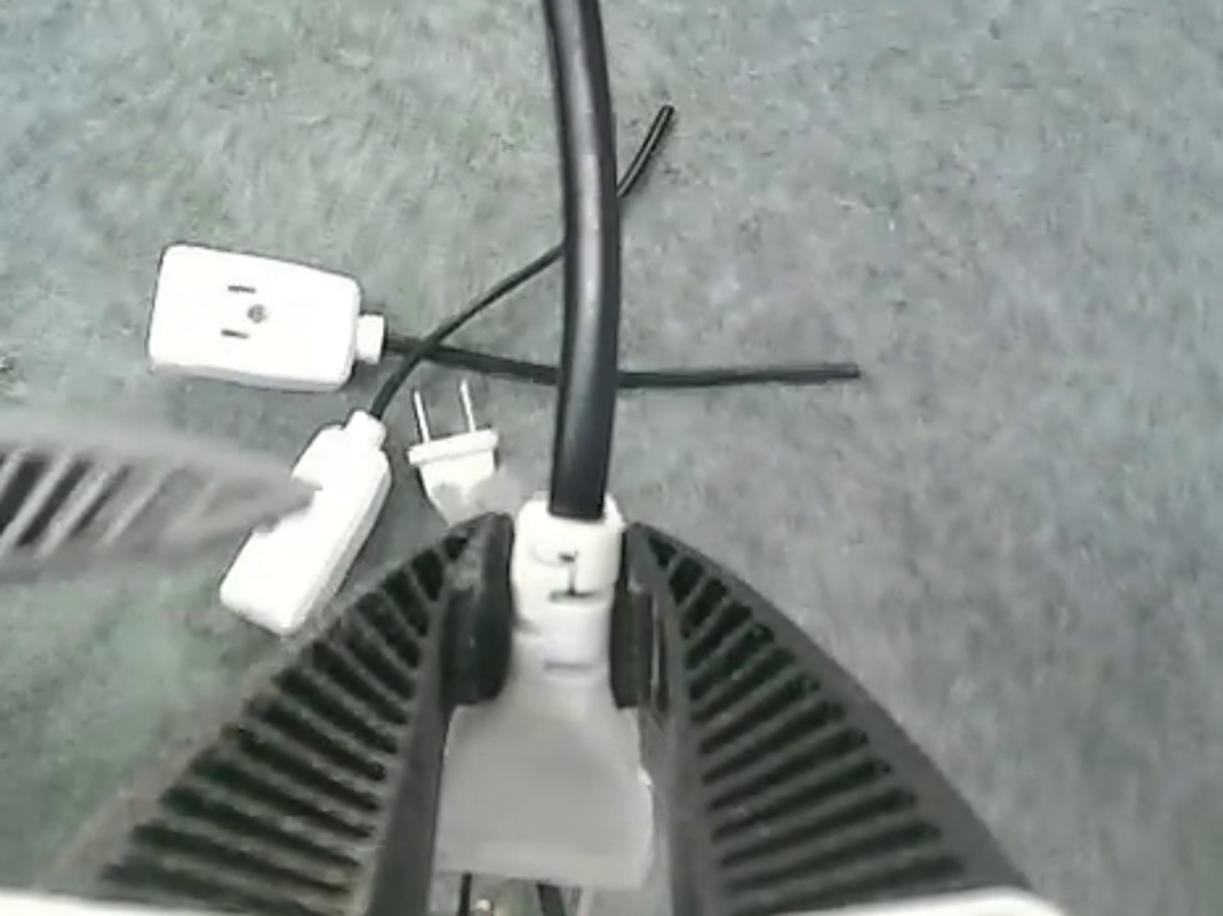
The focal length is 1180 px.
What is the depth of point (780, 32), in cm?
36.7
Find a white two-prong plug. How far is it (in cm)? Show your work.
Location: (455, 463)
Opposite edges: (416, 468), (491, 431)
Apparent size = sqrt((491 - 416)**2 + (468 - 431)**2) = 84 px
Actual size ~ 2.2 cm
Distance from the camera = focal length * actual size / apparent size = 1180 * 2.2 / 84 = 30.9 cm
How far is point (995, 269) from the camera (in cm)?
35.9
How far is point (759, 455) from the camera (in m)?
0.332
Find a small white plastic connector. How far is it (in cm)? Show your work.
Location: (234, 318)
Opposite edges: (152, 306), (381, 336)
Apparent size = sqrt((381 - 152)**2 + (336 - 306)**2) = 231 px
Actual size ~ 5.6 cm
Distance from the camera = focal length * actual size / apparent size = 1180 * 5.6 / 231 = 28.6 cm
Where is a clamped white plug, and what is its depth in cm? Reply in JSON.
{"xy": [544, 778], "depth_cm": 12.7}
